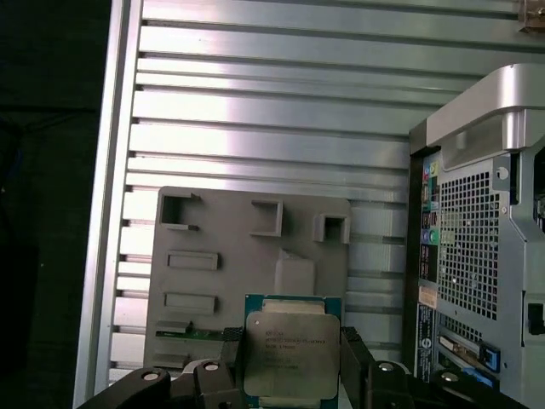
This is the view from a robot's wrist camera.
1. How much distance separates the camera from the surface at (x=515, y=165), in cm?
23.7
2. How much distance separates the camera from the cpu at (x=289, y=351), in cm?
15.0
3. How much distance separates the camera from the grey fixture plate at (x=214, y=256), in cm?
36.5
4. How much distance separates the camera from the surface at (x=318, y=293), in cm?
37.5
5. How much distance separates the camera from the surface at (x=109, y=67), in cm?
39.5
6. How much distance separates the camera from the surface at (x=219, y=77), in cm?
39.7
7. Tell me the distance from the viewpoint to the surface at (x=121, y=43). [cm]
39.8
